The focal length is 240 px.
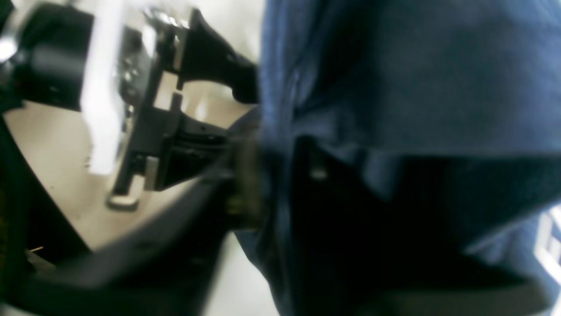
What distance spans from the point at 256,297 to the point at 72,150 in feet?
0.807

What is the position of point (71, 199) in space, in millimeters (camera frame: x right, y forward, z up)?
(-217, 246, -42)

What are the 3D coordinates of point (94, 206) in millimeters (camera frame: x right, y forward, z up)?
(-186, 237, -48)

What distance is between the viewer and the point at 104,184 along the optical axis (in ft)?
0.786

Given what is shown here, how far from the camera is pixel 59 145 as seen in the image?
0.263 meters

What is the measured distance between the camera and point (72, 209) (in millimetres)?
243

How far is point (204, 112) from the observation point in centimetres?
24.1

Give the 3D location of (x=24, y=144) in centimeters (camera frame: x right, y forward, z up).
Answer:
(-30.2, 27.8, 1.7)

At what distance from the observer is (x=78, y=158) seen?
0.832 feet

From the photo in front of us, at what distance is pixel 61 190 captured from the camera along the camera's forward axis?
251 mm

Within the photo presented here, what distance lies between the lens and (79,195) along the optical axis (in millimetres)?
245

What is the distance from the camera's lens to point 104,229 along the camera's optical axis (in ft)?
0.753

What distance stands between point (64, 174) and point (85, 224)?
0.209ft

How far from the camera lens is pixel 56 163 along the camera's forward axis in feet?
0.852
